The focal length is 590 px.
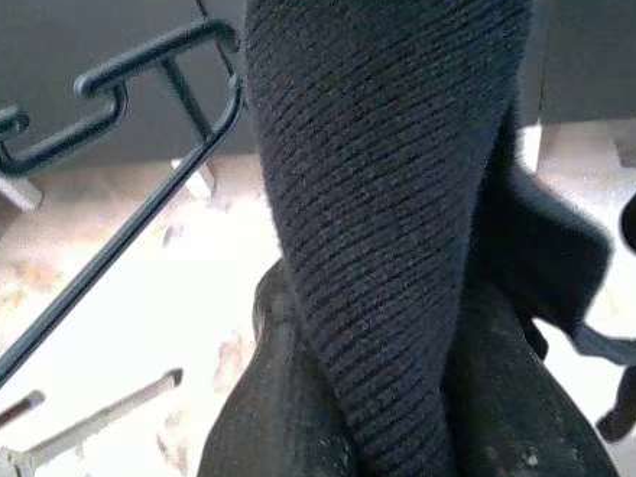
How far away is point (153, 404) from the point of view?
904mm

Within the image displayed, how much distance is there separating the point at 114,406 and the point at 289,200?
0.789 meters

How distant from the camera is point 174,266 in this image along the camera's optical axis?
1047mm

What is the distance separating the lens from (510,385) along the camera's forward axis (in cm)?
6.2

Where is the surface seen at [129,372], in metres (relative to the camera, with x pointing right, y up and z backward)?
(-0.305, -0.217, -0.946)

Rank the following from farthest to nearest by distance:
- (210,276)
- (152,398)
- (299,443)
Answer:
(210,276) → (152,398) → (299,443)

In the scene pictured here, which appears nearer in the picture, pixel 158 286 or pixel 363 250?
pixel 363 250

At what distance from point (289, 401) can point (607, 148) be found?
3.401ft

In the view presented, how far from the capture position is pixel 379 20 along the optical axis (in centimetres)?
6.0

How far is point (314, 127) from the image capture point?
0.201 ft

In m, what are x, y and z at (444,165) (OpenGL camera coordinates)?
(0.013, 0.007, -0.060)

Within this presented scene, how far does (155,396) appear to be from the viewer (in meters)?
0.847

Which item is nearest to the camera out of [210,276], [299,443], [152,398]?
[299,443]

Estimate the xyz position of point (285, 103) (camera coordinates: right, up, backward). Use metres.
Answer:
(-0.003, 0.014, -0.063)

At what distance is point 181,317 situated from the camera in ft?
3.227

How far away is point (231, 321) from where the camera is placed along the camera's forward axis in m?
0.954

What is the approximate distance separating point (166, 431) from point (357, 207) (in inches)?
35.28

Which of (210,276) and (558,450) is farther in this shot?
(210,276)

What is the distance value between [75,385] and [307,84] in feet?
3.327

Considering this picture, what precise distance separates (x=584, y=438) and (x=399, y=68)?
0.138 ft

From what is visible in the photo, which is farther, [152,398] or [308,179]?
[152,398]

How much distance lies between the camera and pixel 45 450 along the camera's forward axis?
24.85 inches
